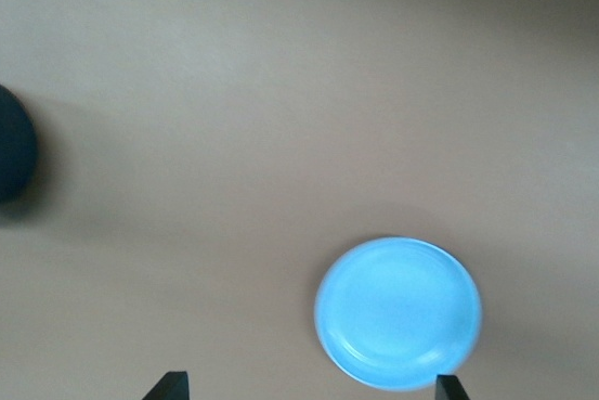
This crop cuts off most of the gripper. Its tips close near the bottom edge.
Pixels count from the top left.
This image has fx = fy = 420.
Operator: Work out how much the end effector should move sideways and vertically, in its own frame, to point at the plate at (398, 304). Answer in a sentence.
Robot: The sideways and vertical offset from the gripper's axis to the plate at (398, 304) is 3.2 in to the right and 3.0 in down.
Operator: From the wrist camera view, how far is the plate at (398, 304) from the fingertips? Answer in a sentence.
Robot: From the fingertips, the distance to the plate at (398, 304) comes to 14.8 in.
